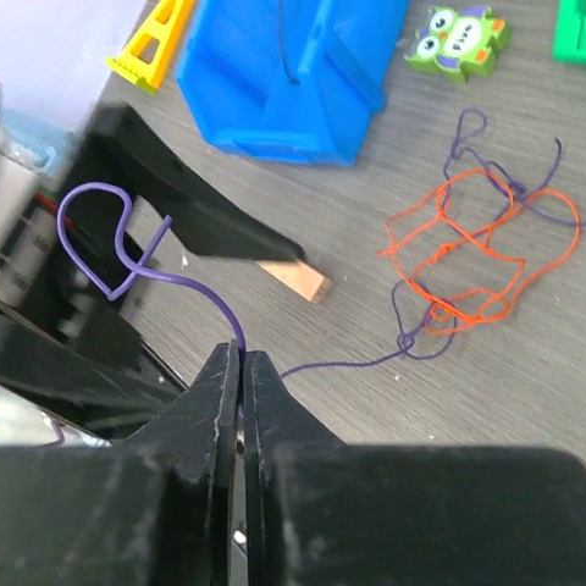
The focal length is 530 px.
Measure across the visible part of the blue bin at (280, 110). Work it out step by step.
Real span ~ 17.8 cm
Opposite edges: (178, 82), (381, 82)
Span in the image = 381 - 178 = 203 px
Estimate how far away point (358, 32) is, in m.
0.41
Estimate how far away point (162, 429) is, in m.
0.09
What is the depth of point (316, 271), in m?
0.47
